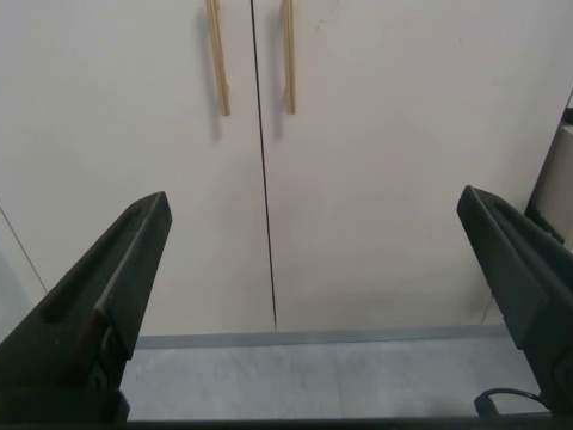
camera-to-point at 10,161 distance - 54.6 cm
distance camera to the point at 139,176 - 56.1 cm
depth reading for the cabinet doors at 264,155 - 54.7 cm
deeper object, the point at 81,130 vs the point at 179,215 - the point at 179,215
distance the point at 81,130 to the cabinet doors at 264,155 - 24.7 cm
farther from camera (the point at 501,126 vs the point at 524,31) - the point at 501,126
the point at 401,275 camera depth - 68.6 cm
